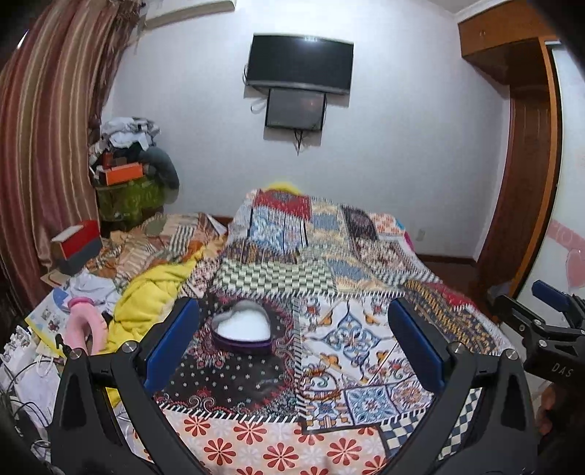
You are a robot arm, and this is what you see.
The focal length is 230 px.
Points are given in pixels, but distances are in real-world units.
Operator: I'd like to know the distance between the point at (369, 159) and the point at (450, 196).
Robot: The distance from the point at (369, 159) to the point at (450, 196) is 2.9 feet.
Operator: Which of the point at (450, 196) and the point at (236, 106) is at the front, depth-wise?
Robot: Comparing how far the point at (450, 196) and the point at (236, 106) are from the camera, the nearer is the point at (236, 106).
Operator: camera to the point at (199, 262) distance pls
Robot: The point at (199, 262) lies at roughly 1.7 feet from the camera.
Operator: Need the closer of the point at (259, 86) and the point at (448, 174) to the camera.
Robot: Depth-wise, of the point at (259, 86) and the point at (448, 174), the nearer is the point at (259, 86).
Operator: I need the actual distance from the point at (199, 262) to the point at (236, 106), not the on-screen one.
Robot: The Euclidean distance from the point at (199, 262) to the point at (236, 106) measures 4.5 feet.
Operator: What distance separates the point at (369, 159) from the camera?
Robot: The photo places the point at (369, 159) at a depth of 5.1 feet.
